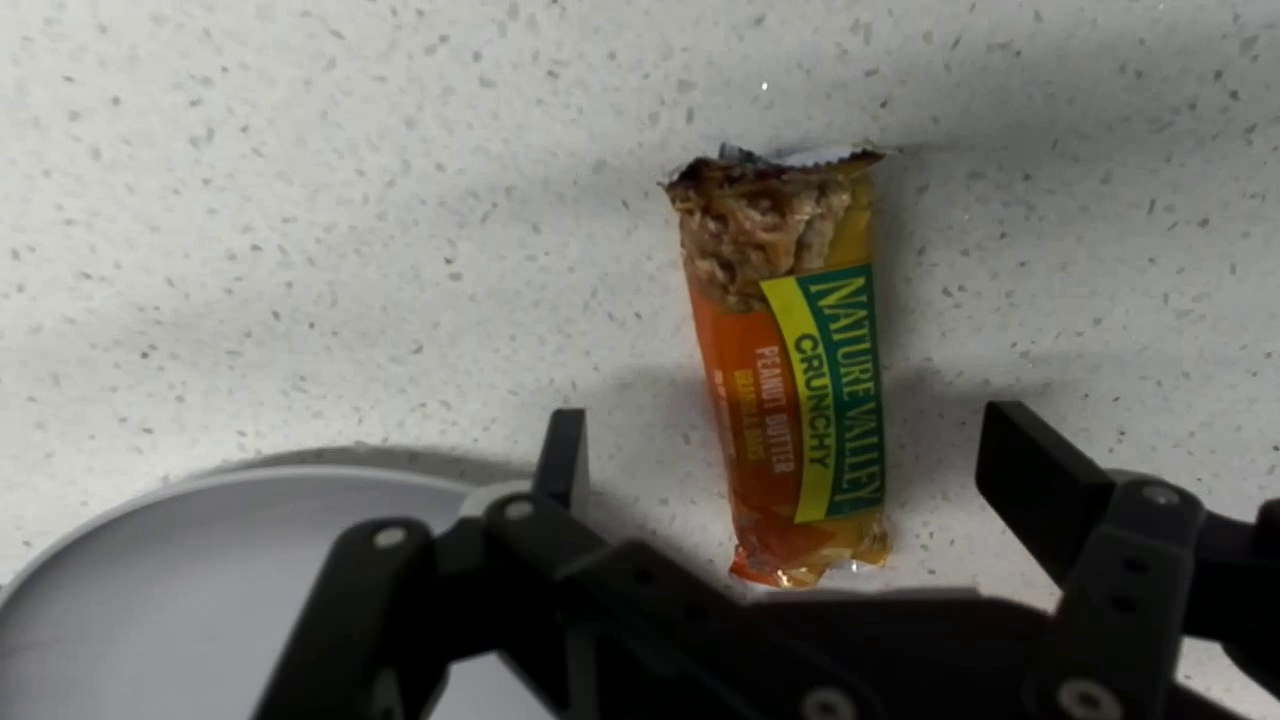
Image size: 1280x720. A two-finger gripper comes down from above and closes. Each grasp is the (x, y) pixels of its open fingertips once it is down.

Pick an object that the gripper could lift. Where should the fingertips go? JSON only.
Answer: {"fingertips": [[667, 396], [905, 357]]}

